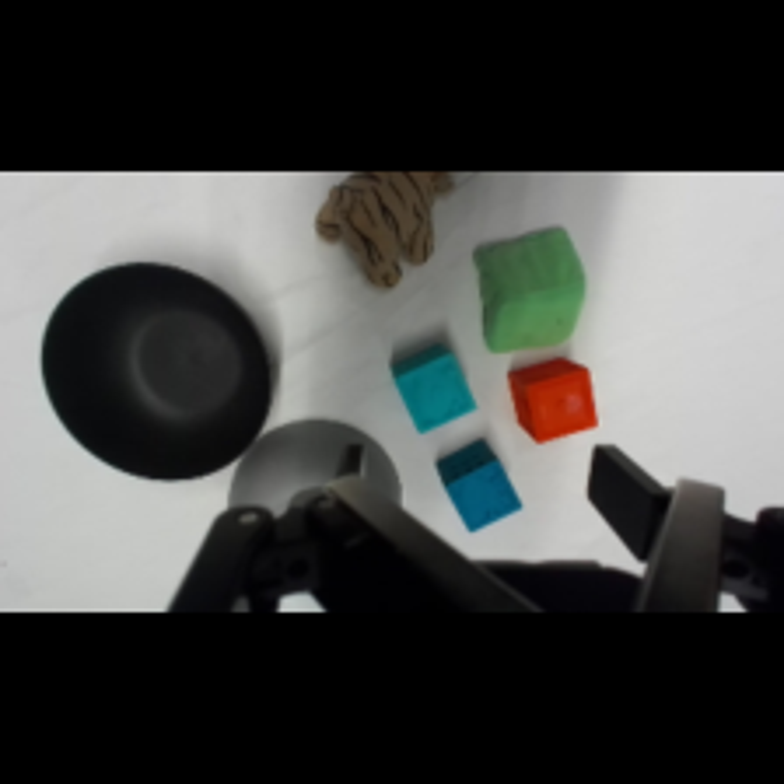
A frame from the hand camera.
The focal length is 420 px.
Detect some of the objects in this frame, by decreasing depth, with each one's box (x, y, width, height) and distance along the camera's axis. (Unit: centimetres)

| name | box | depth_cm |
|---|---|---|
| black bowl | [42, 262, 228, 218] | 39.1 |
| blue cube | [438, 441, 84, 91] | 39.0 |
| red cube | [511, 360, 87, 84] | 37.4 |
| blue cube | [392, 346, 84, 88] | 36.6 |
| green block | [476, 228, 112, 126] | 35.1 |
| brown striped tiger toy | [318, 172, 134, 115] | 34.6 |

